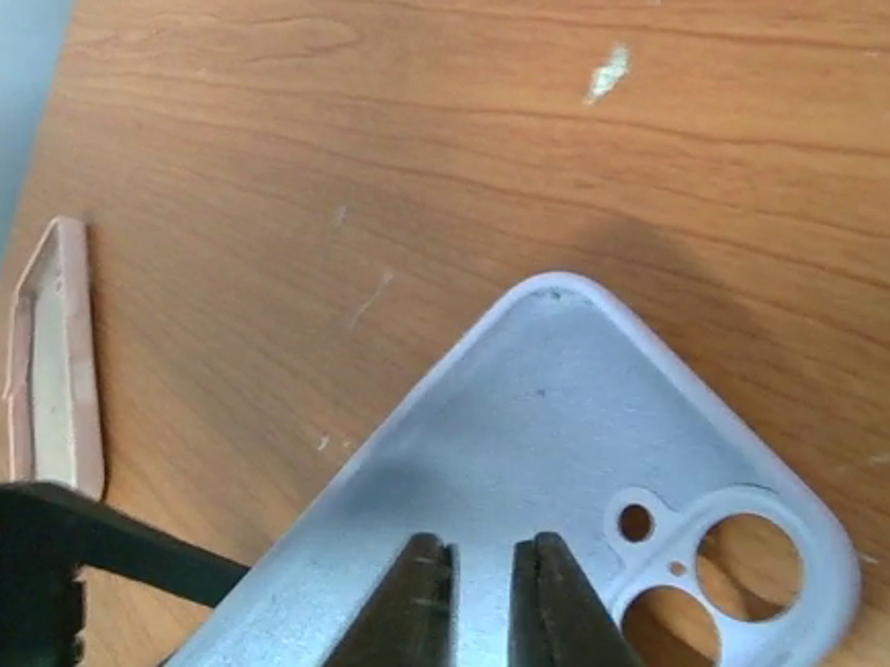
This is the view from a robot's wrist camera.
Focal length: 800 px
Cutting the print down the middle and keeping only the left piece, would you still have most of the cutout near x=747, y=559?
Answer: No
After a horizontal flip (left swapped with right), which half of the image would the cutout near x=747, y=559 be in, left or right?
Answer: Left
